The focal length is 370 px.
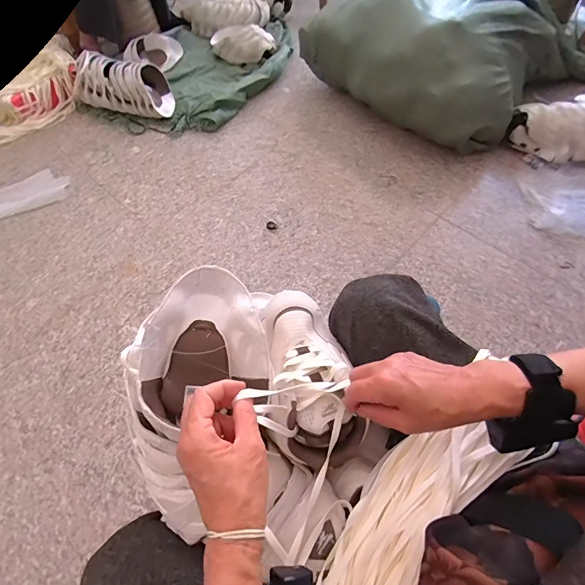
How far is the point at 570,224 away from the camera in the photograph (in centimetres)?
103.0

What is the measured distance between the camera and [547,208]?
3.519 feet

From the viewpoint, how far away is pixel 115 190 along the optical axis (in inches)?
47.84

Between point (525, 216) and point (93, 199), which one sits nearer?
point (525, 216)

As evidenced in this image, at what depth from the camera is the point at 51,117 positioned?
1410 mm

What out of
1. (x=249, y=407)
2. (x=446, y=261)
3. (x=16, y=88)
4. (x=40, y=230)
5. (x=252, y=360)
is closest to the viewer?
(x=249, y=407)

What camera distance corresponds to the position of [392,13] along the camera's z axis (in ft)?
3.355

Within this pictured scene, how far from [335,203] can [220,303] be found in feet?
2.544

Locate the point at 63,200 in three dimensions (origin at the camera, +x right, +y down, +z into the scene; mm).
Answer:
(-743, -299, 1207)

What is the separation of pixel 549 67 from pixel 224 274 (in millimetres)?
1472

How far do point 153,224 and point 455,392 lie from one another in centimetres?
103.6

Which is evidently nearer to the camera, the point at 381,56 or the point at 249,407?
the point at 249,407

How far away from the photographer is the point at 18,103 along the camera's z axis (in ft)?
4.365

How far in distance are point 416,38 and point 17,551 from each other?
149.4 cm

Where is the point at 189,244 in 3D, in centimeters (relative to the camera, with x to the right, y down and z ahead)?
(-30.3, -14.0, 108.9)

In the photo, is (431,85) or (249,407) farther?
(431,85)

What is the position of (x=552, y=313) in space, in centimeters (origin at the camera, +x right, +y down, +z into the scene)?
(64.5, 5.3, 92.3)

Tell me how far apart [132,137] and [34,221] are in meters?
0.446

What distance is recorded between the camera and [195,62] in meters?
1.528

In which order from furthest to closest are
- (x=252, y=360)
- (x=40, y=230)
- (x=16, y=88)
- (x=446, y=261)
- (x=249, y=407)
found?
(x=16, y=88) → (x=40, y=230) → (x=446, y=261) → (x=252, y=360) → (x=249, y=407)

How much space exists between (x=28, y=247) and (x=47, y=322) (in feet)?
0.968

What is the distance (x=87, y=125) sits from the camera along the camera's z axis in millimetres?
1384

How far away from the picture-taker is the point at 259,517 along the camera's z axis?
27.5cm
